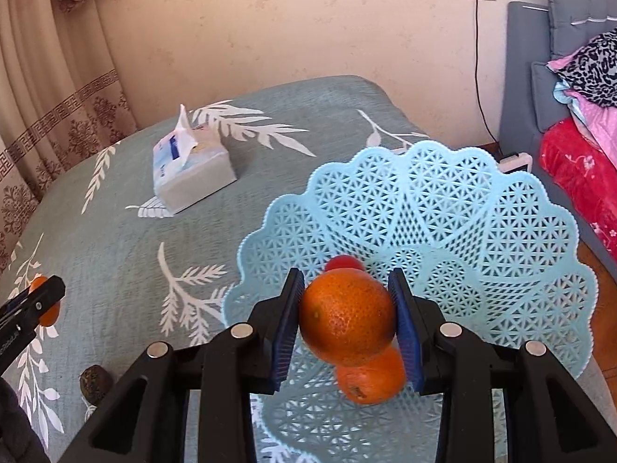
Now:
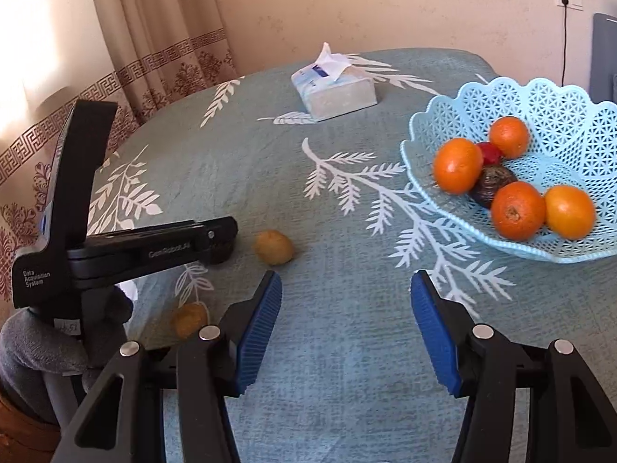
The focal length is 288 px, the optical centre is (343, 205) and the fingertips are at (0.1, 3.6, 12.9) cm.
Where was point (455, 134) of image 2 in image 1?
[306, 243]
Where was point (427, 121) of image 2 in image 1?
[264, 240]
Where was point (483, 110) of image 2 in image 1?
[345, 197]
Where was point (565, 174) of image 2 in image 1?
[457, 277]
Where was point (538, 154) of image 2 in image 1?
[422, 247]
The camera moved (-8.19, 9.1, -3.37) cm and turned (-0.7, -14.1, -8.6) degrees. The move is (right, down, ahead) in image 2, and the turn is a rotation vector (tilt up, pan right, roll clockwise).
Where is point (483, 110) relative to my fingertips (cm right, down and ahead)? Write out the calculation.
Same point in image 1: (345, 197)
Lens distortion: too large to triangulate
Depth by eye ≈ 25.0 cm
Right of the camera ≈ 13.9 cm
Down from the camera ≈ -9.5 cm
Offset = (right, down, depth) - fingertips = (13.9, -9.5, 25.0) - (0.1, 3.6, 12.9) = (13.8, -13.1, 12.1) cm
Between the fingers? no
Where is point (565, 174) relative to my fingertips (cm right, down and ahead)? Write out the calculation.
Same point in image 1: (457, 277)
Lens distortion: too large to triangulate
Depth by eye ≈ 19.7 cm
Right of the camera ≈ 19.6 cm
Down from the camera ≈ -2.7 cm
Offset = (right, down, depth) - fingertips = (19.6, -2.7, 19.7) - (0.1, 3.6, 12.9) = (19.5, -6.3, 6.8) cm
Between the fingers? no
